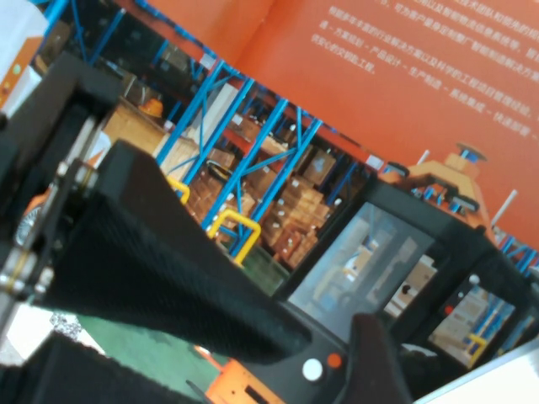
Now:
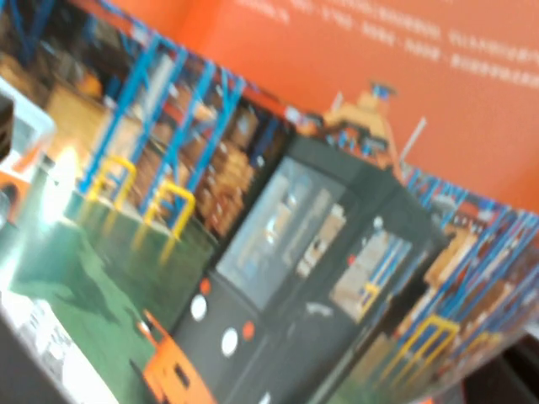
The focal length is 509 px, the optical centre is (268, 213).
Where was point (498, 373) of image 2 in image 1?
on the gripper
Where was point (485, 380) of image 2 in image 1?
on the gripper
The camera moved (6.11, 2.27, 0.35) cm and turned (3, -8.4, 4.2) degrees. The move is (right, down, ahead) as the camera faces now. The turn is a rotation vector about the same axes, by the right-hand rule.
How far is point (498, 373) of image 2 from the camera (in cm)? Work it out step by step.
In image 1: it moves with the camera, so can't triangulate
Depth by eye ≈ 8.9 cm
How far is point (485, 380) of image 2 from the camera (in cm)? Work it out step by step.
In image 1: it moves with the camera, so can't triangulate
Depth by eye ≈ 8.8 cm
